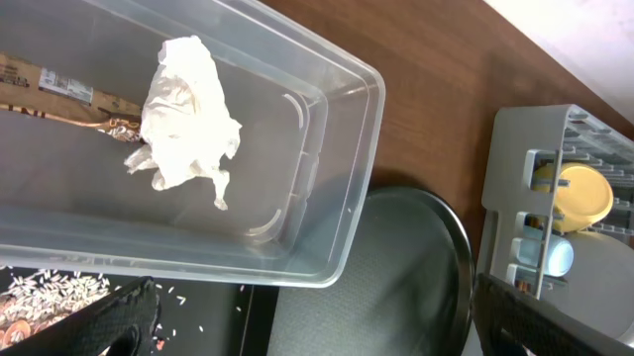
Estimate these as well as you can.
Prompt: Assess if the point at (561, 42) is at a larger distance from the camera than the point at (590, 87).
Response: no

Prompt: What is the distance between the camera and the point at (329, 240)?
Response: approx. 284 millimeters

Prompt: Camera distance of the point at (279, 317)?
Response: approx. 359 millimeters

Prompt: Depth to the point at (380, 232), please.
Response: approx. 425 millimeters

Prompt: How long would a straight line from the point at (529, 323) to the point at (331, 169) be?
Response: approx. 252 millimeters

